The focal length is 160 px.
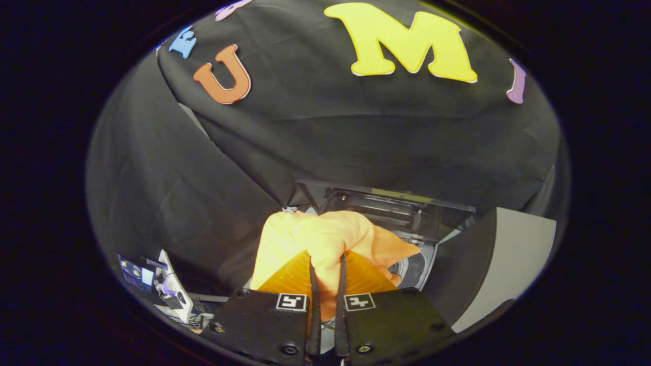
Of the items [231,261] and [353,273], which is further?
[231,261]

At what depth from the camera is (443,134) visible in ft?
1.563

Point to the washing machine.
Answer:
[407,223]

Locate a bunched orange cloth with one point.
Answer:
(316,239)

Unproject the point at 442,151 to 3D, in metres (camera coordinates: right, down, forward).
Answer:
(0.474, -0.162, 0.556)

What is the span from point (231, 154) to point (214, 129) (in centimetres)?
20.3

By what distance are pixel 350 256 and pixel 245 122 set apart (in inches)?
30.26

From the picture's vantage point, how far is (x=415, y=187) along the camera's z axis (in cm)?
88.3

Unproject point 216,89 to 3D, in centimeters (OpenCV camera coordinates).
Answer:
(-46.8, -45.5, 42.6)

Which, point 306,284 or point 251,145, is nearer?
point 306,284

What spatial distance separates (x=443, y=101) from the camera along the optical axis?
1.134ft

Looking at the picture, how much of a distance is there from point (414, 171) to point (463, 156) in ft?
0.901

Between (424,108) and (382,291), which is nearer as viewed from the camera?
(382,291)

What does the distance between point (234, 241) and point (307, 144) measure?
987mm

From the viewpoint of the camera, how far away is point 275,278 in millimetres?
83

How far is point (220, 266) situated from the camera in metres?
0.987

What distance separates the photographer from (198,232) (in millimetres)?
758

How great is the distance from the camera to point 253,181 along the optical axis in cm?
93.4

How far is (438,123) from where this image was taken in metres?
0.436
